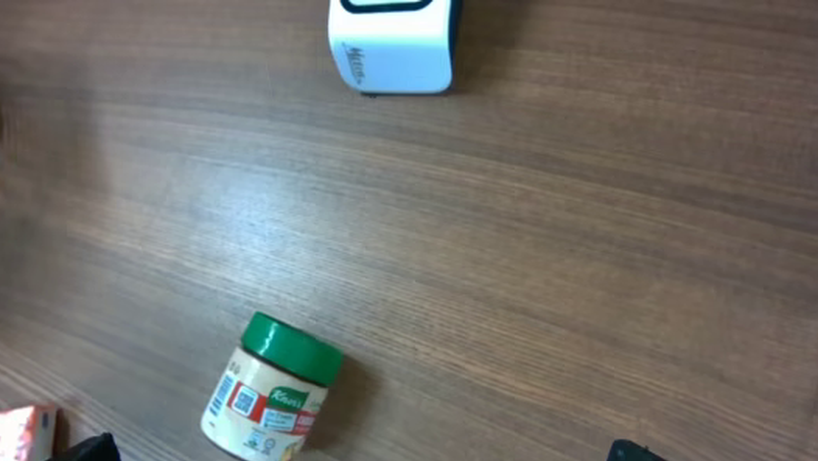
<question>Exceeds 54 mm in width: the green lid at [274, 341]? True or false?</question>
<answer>False</answer>
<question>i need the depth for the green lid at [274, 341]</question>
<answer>About 30.3 cm</answer>
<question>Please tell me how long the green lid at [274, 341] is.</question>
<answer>About 6.2 cm</answer>
